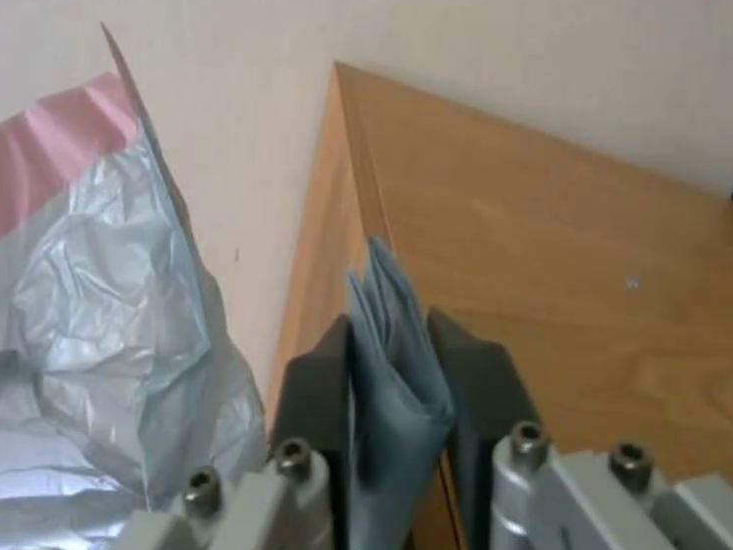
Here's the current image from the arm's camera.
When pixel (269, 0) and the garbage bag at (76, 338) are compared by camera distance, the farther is pixel (269, 0).
